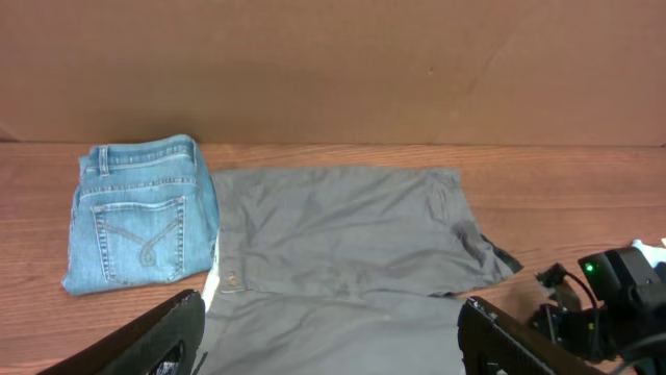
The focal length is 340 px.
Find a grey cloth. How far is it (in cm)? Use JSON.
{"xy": [352, 240], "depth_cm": 63.3}
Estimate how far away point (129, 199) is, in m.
0.546
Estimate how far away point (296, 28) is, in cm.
46.7
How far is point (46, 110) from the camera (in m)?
0.559
